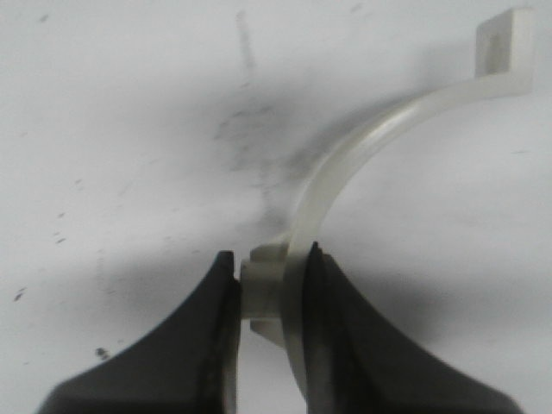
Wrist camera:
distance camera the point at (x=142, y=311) ~157 millimetres
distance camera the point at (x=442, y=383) ~65 millimetres
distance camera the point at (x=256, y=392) ~162 millimetres
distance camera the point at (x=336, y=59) ~149 millimetres
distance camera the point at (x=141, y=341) ~76 millimetres
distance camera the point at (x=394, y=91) ~151 millimetres
